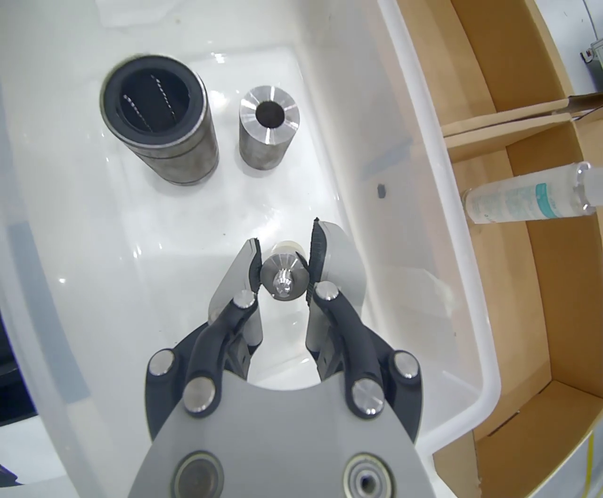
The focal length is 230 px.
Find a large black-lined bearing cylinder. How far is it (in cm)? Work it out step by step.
Position in the image: (153, 103)
Opposite edges: (133, 151), (199, 78)
Size in pixels = √((199 - 133)² + (151 - 78)²) = 98 px
Physical size ≈ 5.0 cm
Depth = focal length × physical size / size in pixels = 230 × 5.0 / 98 = 11.7 cm
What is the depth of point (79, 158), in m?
0.158
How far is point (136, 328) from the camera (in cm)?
16.5
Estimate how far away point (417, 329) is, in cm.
15.7
